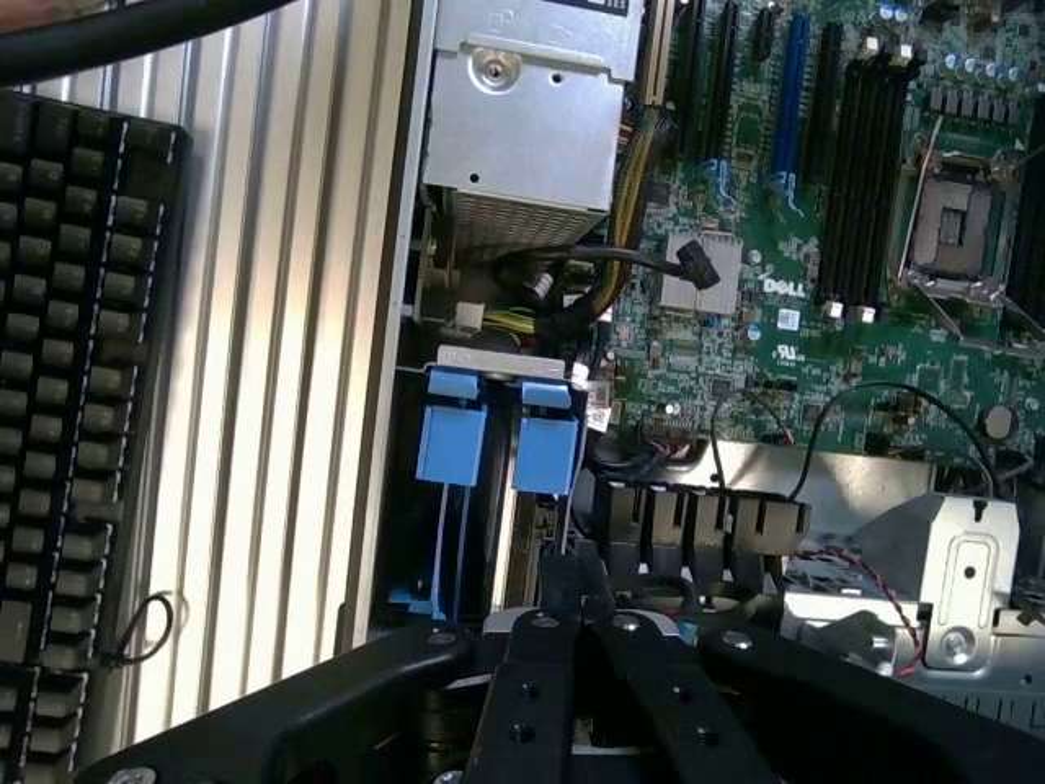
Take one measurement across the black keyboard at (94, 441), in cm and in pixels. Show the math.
Physical size: about 30.3 cm
Edge pixels: (94, 111), (94, 683)
Size in pixels = 683 - 111 = 572 px
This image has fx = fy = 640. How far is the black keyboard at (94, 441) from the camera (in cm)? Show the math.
Distance = focal length * physical size / size in pixels = 640 * 30.3 / 572 = 33.9 cm
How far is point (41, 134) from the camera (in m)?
0.316
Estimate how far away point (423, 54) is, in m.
0.200
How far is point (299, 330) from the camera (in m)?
0.369
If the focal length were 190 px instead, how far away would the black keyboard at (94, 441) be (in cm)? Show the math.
Distance = focal length * physical size / size in pixels = 190 * 30.3 / 572 = 10.1 cm
